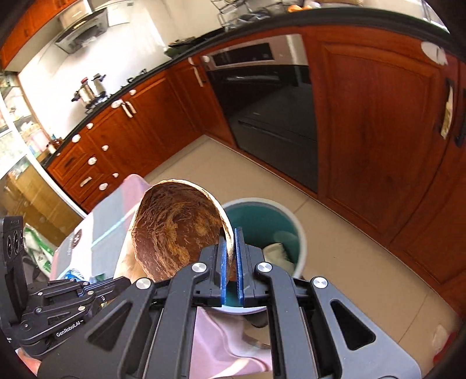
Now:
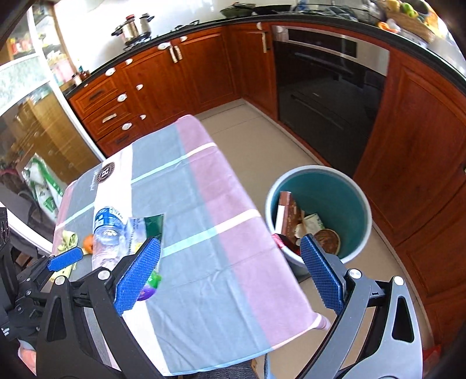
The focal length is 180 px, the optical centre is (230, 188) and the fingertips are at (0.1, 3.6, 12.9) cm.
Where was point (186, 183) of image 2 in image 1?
[122, 243]
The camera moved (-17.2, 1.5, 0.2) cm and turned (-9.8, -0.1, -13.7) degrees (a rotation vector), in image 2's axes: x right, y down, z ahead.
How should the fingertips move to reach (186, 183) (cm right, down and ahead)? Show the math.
Match in image 1: (122, 243)
Lens distortion: too large to triangulate
Depth by eye: about 35.1 cm
Right of the camera: about -8.8 cm
Down from the camera: about -1.0 cm
Offset = (right, down, depth) - fingertips = (-8.8, -1.0, 35.1) - (0.1, 3.6, 12.9) = (-8.9, -4.6, 22.2) cm
Would the fingertips close on that exact spot? no
